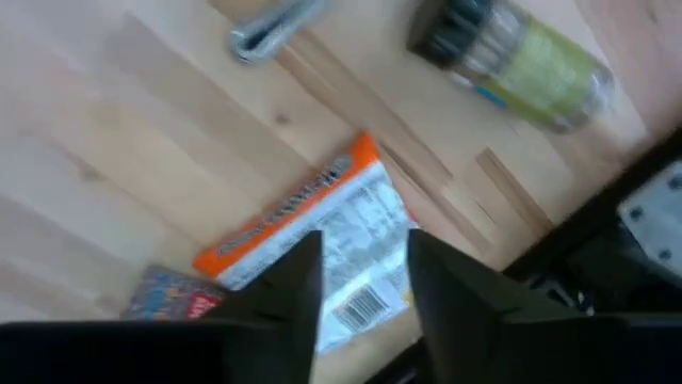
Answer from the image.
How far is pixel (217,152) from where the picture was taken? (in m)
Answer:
0.217
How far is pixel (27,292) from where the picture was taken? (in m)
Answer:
0.244
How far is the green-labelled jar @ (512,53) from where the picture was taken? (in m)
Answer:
0.169
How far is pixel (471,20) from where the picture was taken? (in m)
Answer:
0.165
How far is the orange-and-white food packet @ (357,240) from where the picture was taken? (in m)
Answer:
0.219
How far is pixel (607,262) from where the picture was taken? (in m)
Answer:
0.214
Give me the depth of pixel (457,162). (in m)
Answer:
0.237
